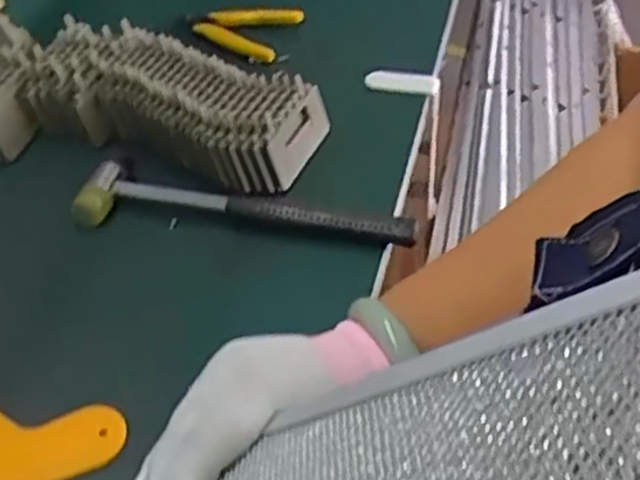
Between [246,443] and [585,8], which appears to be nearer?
[246,443]

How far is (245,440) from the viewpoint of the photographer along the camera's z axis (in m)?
0.339

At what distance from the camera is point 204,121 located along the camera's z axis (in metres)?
0.544

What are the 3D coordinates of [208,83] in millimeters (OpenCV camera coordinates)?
(-82, -116, 575)

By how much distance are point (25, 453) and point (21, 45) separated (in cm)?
35.2

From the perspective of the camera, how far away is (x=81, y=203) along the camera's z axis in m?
0.528

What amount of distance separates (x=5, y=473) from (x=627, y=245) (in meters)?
0.325

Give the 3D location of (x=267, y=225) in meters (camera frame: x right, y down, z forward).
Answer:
(-0.036, -0.010, 0.529)

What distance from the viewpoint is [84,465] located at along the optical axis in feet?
1.337

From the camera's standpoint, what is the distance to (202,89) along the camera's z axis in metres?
0.567

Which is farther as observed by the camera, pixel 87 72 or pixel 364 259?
pixel 87 72

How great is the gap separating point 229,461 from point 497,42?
0.731 m

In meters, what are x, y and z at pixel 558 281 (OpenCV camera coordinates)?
(0.077, 0.013, 0.249)

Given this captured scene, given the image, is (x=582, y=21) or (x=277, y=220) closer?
(x=277, y=220)

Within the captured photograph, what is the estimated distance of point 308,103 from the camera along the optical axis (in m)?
0.574

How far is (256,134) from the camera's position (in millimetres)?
534

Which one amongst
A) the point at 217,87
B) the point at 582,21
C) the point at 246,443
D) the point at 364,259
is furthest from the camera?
the point at 582,21

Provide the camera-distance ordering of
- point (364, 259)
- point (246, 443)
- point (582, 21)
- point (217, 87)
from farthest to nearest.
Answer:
point (582, 21)
point (217, 87)
point (364, 259)
point (246, 443)

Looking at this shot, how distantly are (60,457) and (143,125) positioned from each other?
0.928ft

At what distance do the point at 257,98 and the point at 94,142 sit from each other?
0.142 m

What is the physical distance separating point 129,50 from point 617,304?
1.612ft

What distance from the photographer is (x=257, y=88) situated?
22.21 inches

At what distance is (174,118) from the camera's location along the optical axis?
556 millimetres
